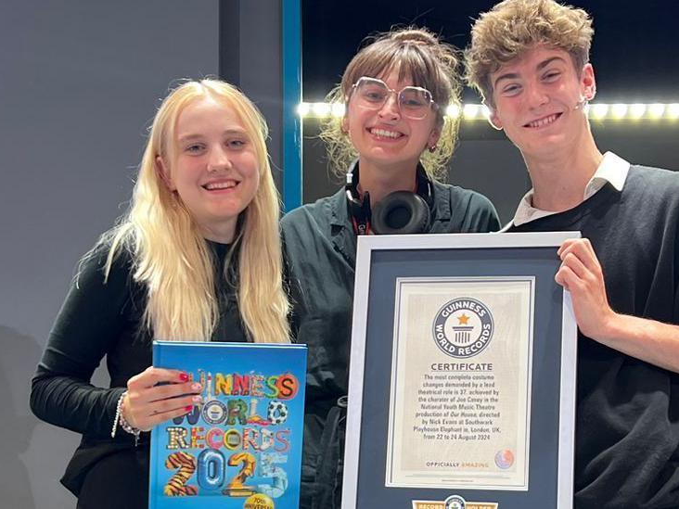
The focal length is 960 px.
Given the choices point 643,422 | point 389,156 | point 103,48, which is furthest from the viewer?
point 103,48

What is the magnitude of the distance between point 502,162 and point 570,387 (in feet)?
5.75

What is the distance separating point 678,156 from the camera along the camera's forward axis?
3.29m

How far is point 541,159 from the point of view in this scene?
1967mm

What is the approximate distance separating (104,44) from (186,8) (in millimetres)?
312

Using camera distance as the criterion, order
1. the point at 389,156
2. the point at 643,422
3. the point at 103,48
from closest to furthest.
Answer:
the point at 643,422
the point at 389,156
the point at 103,48

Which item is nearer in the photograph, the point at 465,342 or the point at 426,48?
the point at 465,342

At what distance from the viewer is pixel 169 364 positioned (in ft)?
5.69

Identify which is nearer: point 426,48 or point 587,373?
point 587,373

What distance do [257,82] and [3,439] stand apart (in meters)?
1.51

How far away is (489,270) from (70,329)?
33.0 inches

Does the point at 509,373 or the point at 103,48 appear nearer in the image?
the point at 509,373

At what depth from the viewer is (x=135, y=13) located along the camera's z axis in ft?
11.0

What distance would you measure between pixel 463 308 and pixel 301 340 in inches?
16.3

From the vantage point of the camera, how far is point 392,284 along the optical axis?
1822 millimetres

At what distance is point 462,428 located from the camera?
5.59 ft

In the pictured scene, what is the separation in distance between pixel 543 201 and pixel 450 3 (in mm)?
1584

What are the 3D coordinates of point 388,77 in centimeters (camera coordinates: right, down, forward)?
(11, -41, 224)

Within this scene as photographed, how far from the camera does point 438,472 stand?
1699 mm

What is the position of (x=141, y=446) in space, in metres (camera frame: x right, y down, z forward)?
(-0.39, 0.38, 1.92)

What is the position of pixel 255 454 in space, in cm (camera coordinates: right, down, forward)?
(-15, 36, 174)

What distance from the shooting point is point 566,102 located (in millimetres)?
1918

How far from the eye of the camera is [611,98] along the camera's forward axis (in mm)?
3325
